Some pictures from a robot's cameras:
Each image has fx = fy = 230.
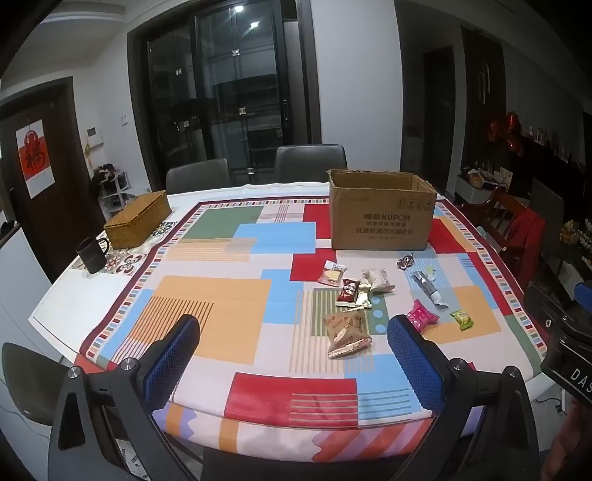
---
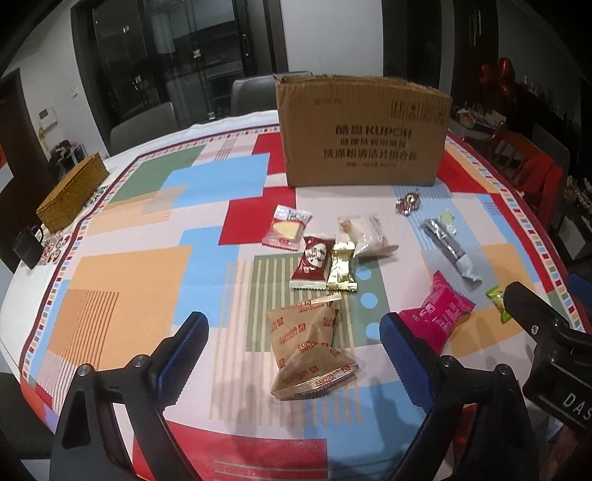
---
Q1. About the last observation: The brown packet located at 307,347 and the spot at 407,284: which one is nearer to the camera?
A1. the brown packet located at 307,347

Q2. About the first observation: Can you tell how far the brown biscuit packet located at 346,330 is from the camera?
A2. 12.1 in

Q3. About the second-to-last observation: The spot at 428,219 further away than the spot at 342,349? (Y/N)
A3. Y

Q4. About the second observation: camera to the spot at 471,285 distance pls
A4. 7.7 in

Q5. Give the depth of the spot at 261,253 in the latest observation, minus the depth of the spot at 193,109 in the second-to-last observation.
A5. -48.4 in

